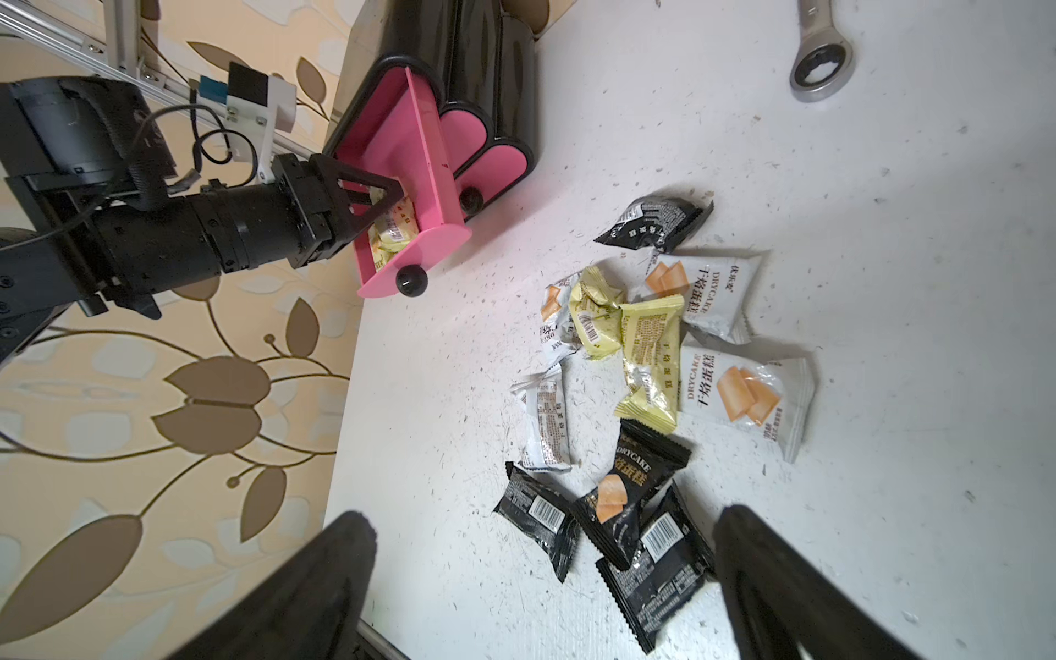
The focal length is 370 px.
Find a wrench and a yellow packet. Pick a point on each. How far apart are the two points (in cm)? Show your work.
Wrench: at (823, 44), depth ≈ 23.4 cm
Yellow packet: at (650, 328), depth ≈ 25.5 cm
Gap in the image plane ≈ 19.7 cm
Depth gap = 25.5 - 23.4 = 2.1 cm
Straight-line distance = √(gap in the image plane² + depth gap²) = √(19.7² + 2.1²) = 19.8 cm
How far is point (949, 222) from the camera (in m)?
0.183
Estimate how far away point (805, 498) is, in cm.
19.8
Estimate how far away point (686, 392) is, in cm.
24.5
